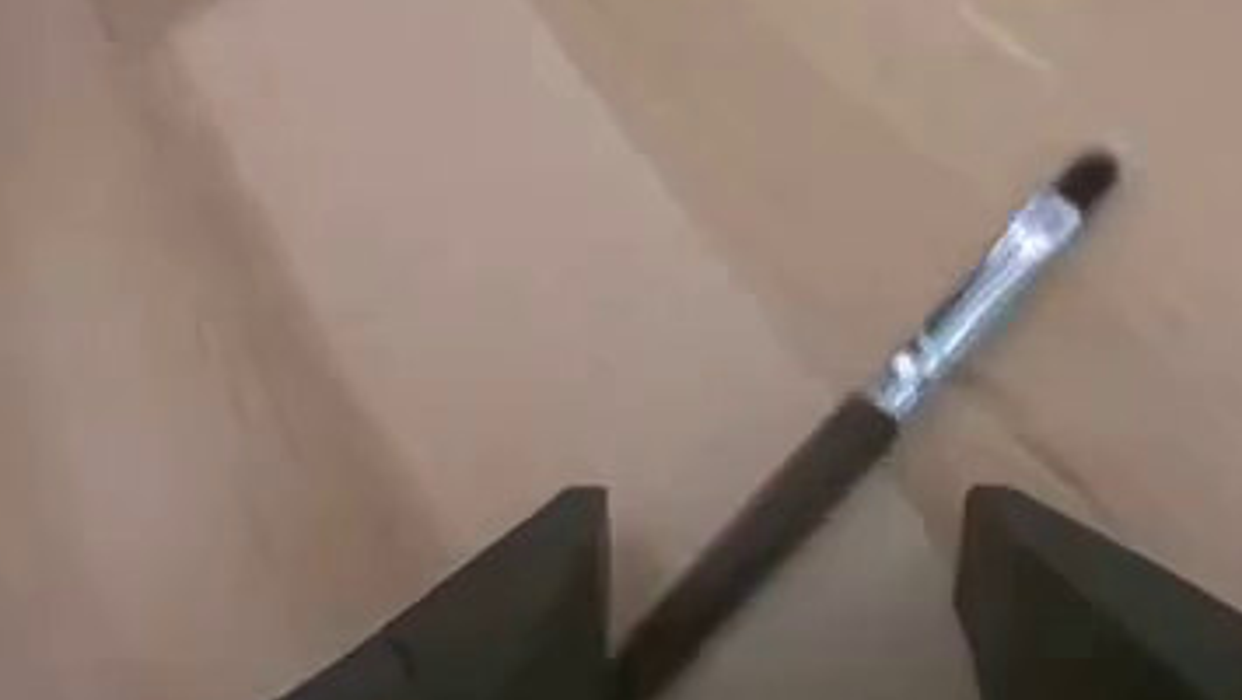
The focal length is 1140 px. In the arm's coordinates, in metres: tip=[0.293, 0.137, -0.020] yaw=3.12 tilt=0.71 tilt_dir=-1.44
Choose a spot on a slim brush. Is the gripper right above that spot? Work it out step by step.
Slim brush: pixel (928, 372)
Where the gripper would land: (799, 534)
Offset right in the image ≈ 0.014 m
Offset up in the image ≈ 0.015 m
Image right, in the arm's axes = (cos(yaw), sin(yaw)) = (cos(3.12), sin(3.12)) = (-1.000, 0.022)
Image up, in the arm's axes = (-sin(yaw), cos(yaw)) = (-0.022, -1.000)
Move = offset right * image right + offset up * image up = 0.014 * (-1.000, 0.022) + 0.015 * (-0.022, -1.000) = (-0.014, -0.015) m
Target = tip + move = (0.293, 0.137) + (-0.014, -0.015) = (0.279, 0.122) m
Distance to move = sqrt((-0.014)^2 + (-0.015)^2) = 0.021 m
Lined up (within 0.02 m)? 0.021 >= 0.02, so no
